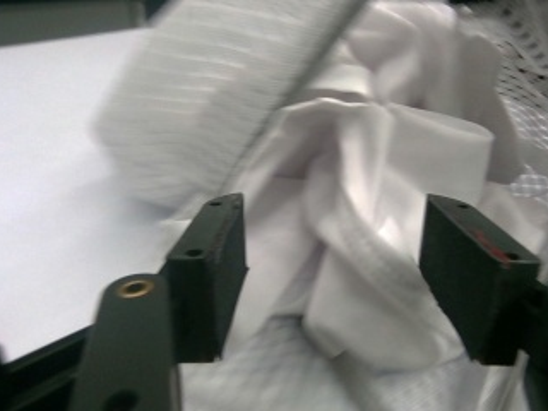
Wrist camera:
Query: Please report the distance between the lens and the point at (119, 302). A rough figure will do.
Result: 6 centimetres
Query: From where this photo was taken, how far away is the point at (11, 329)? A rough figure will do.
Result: 15 centimetres
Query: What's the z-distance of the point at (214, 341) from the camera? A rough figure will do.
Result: 8 centimetres
